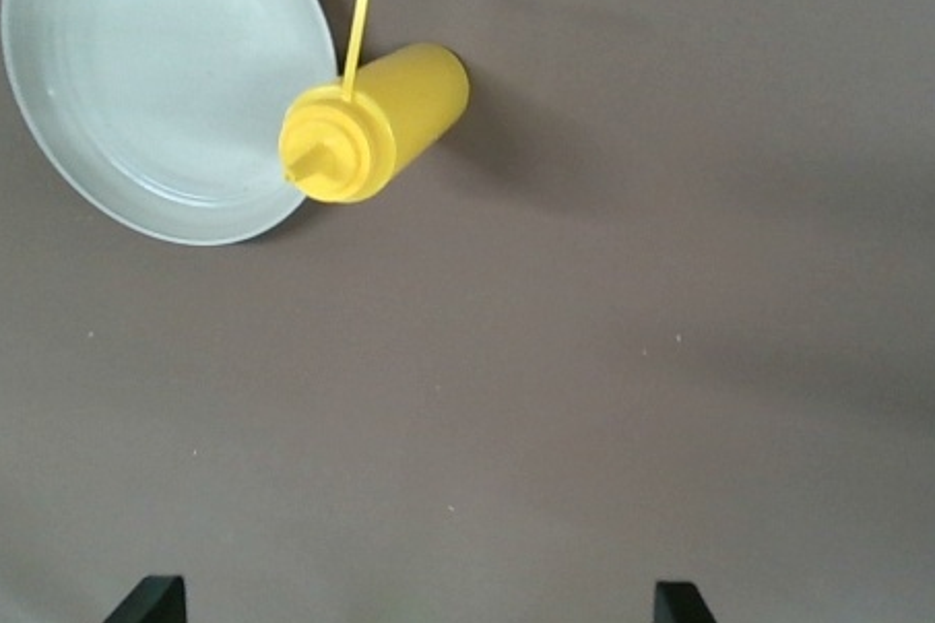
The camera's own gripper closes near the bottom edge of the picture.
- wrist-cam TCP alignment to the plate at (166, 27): Left: 162 millimeters, then up: 183 millimeters
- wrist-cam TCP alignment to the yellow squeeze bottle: Left: 33 millimeters, then up: 110 millimeters
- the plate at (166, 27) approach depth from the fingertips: 305 millimeters
